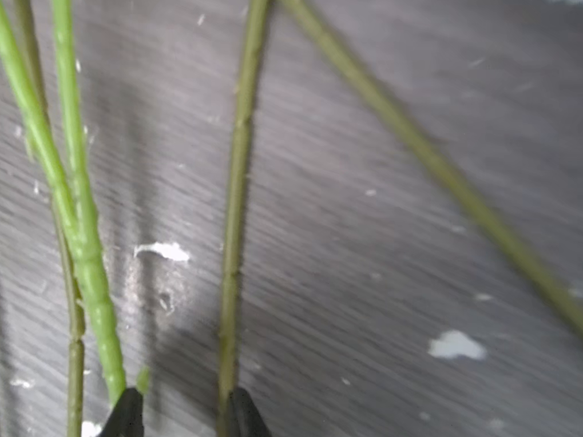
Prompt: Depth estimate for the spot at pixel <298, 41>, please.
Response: 9.5 centimetres

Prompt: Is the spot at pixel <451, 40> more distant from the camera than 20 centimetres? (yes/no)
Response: No

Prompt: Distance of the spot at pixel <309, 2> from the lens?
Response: 9.3 centimetres

